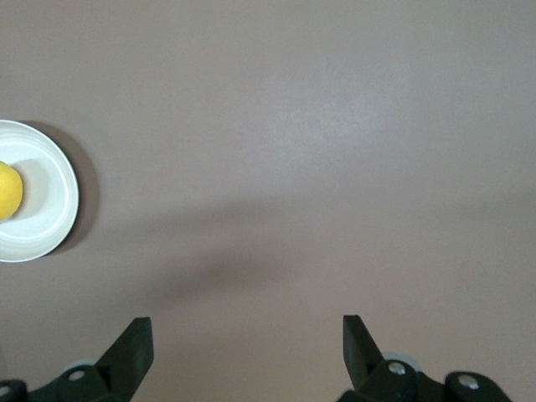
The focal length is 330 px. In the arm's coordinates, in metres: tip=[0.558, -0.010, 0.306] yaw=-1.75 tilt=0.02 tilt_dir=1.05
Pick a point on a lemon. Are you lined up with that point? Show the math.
Lemon: pixel (7, 191)
Going straight down, the gripper lands at: (265, 220)
Error right in the picture ≈ -0.346 m
Error up in the picture ≈ 0.048 m
Picture right, in the arm's axes = (cos(yaw), sin(yaw)) = (cos(-1.75), sin(-1.75)) = (-0.178, -0.984)
Picture up, in the arm's axes = (-sin(yaw), cos(yaw)) = (0.984, -0.178)
Move = error right × picture right + error up × picture up = -0.346 × (-0.178, -0.984) + 0.048 × (0.984, -0.178) = (0.109, 0.332) m
Target = tip + move = (0.558, -0.010) + (0.109, 0.332) = (0.667, 0.322) m
Length of the move = √(0.109² + 0.332²) = 0.349 m
Lined up (within 0.02 m)? 0.349 ≥ 0.02, so no
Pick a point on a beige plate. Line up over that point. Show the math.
Beige plate: pixel (46, 221)
Going straight down, the gripper lands at: (265, 220)
Error right in the picture ≈ -0.320 m
Error up in the picture ≈ 0.001 m
Picture right, in the arm's axes = (cos(yaw), sin(yaw)) = (cos(-1.75), sin(-1.75)) = (-0.178, -0.984)
Picture up, in the arm's axes = (-sin(yaw), cos(yaw)) = (0.984, -0.178)
Move = error right × picture right + error up × picture up = -0.320 × (-0.178, -0.984) + 0.001 × (0.984, -0.178) = (0.058, 0.315) m
Target = tip + move = (0.558, -0.010) + (0.058, 0.315) = (0.616, 0.305) m
Length of the move = √(0.058² + 0.315²) = 0.320 m
Lined up before the move (within 0.02 m)? 0.320 ≥ 0.02, so no
